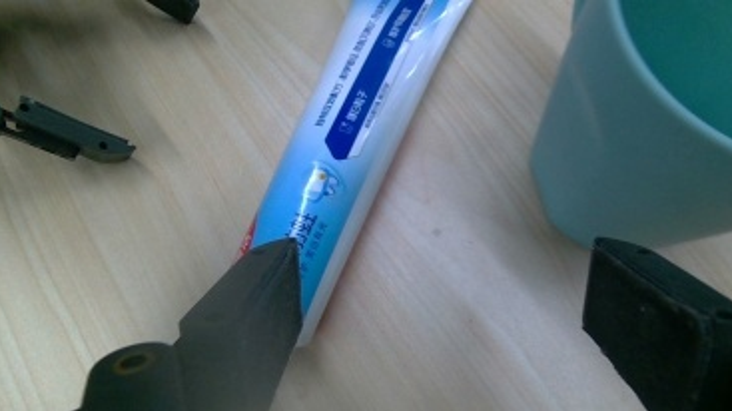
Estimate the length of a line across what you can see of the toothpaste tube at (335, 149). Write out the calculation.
Physical size ≈ 3.9 cm
Endpoints: (296, 131), (384, 173)
Size in pixels = √((384 - 296)² + (173 - 131)²) = 98 px
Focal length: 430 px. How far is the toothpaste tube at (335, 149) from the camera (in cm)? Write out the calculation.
Distance from the camera = focal length · physical size / size in pixels = 430 · 3.9 / 98 = 17.1 cm
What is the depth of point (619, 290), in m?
0.09
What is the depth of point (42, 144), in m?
0.17
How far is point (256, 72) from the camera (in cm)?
21.0
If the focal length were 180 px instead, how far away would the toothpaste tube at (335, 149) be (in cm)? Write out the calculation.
Distance from the camera = focal length · physical size / size in pixels = 180 · 3.9 / 98 = 7.2 cm
